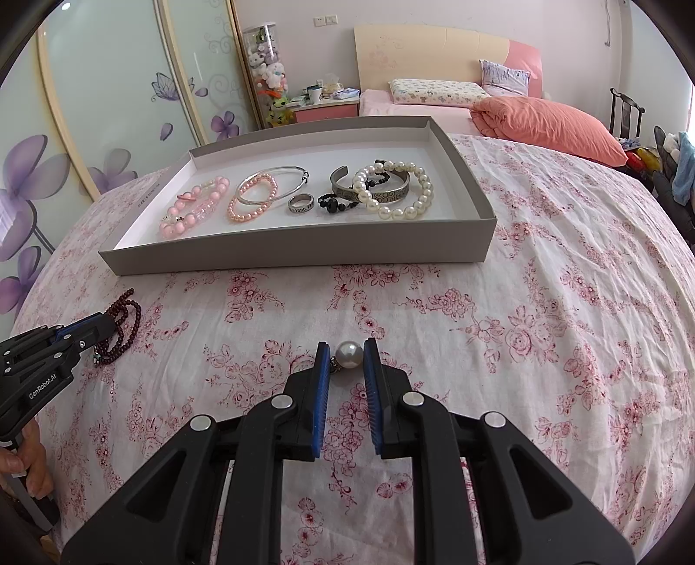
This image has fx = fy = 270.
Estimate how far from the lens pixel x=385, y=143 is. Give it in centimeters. 27.5cm
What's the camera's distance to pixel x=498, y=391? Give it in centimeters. 10.4cm
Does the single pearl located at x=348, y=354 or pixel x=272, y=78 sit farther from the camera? Pixel x=272, y=78
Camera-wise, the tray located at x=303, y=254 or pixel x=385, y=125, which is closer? The tray located at x=303, y=254
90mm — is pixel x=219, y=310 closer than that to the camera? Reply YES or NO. NO
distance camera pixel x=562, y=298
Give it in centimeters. 12.7cm
